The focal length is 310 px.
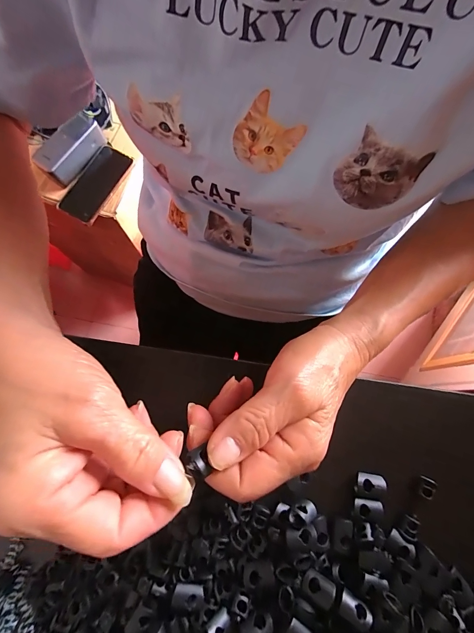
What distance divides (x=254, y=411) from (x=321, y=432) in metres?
0.037

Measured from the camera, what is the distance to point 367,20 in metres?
0.162

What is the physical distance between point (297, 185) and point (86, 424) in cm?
19.4

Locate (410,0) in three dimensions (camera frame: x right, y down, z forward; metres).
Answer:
(0.085, -0.154, 0.151)

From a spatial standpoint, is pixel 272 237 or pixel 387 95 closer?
pixel 387 95

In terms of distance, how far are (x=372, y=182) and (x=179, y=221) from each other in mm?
189

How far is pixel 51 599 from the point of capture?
203 millimetres

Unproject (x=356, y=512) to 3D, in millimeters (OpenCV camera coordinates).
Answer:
(83, 135, 214)

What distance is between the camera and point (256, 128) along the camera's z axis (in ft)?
0.670

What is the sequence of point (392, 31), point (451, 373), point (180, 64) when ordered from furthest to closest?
1. point (451, 373)
2. point (180, 64)
3. point (392, 31)

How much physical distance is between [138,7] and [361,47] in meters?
0.128

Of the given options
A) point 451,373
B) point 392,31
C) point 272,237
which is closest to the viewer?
point 392,31

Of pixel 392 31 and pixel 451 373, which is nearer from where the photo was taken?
pixel 392 31

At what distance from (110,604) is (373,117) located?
0.343m

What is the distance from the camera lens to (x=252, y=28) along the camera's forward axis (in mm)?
171

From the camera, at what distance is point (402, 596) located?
19.4 cm

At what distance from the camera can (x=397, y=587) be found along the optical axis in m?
0.196

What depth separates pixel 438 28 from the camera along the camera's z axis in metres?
0.151

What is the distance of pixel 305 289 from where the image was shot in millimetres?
344

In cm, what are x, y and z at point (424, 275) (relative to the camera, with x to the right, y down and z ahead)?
(13.7, -3.0, 22.5)

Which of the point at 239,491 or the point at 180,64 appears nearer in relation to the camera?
the point at 239,491

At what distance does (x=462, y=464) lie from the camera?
283mm
